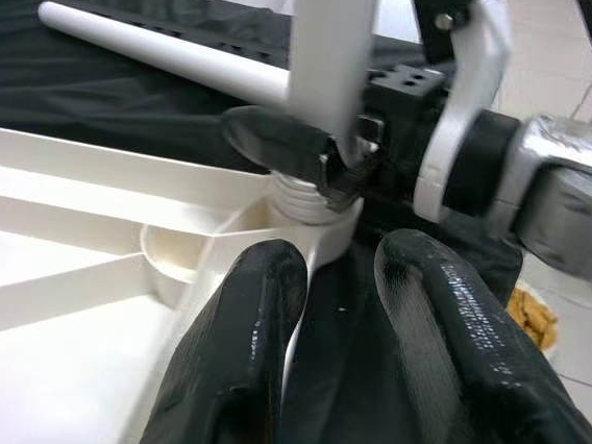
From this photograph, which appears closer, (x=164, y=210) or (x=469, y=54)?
(x=469, y=54)

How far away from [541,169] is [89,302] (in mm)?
196

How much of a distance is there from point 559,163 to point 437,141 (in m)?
0.043

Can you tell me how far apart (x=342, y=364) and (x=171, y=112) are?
0.221 meters

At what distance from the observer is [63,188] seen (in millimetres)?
253

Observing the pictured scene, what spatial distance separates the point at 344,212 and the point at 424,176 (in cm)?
4.4

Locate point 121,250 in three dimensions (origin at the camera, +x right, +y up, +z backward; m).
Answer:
(-0.088, -0.014, -0.218)

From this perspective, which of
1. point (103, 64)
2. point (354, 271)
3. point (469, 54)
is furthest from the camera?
point (103, 64)

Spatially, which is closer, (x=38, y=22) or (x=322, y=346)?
(x=322, y=346)

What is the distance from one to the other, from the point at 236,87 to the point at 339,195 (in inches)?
6.95

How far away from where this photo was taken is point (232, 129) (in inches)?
7.64

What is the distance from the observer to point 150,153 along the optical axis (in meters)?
0.276

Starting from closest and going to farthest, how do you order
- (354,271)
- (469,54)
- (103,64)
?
(469,54)
(354,271)
(103,64)

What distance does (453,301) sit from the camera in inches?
2.61

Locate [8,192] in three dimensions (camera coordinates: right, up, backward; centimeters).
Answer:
(-16.4, 1.7, -24.8)

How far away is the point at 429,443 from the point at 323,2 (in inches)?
5.72

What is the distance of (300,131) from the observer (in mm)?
175

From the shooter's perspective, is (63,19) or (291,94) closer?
(291,94)

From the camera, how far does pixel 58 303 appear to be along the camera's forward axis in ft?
0.632

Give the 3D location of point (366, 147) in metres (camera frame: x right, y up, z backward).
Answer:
(0.031, 0.033, -0.190)

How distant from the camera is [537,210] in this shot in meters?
0.158

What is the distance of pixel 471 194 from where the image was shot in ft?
0.553

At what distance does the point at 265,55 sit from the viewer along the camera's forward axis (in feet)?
1.311
